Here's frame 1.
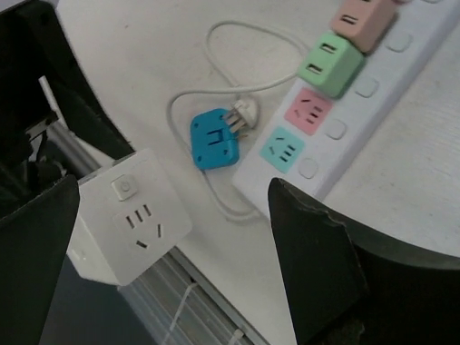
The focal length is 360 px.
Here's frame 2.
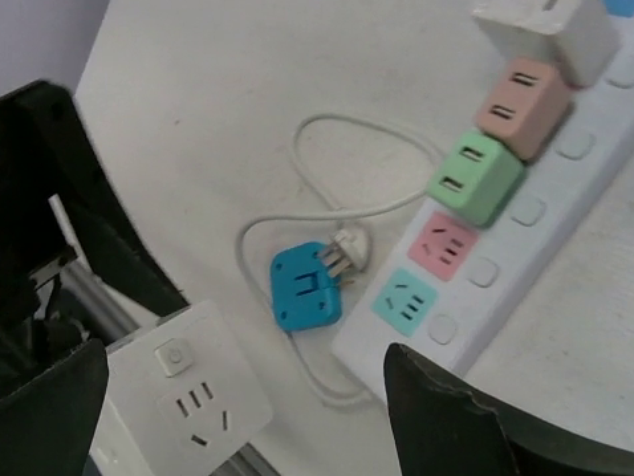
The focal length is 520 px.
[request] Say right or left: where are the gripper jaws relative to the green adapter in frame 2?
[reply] Left
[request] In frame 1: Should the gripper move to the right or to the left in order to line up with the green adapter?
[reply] Right
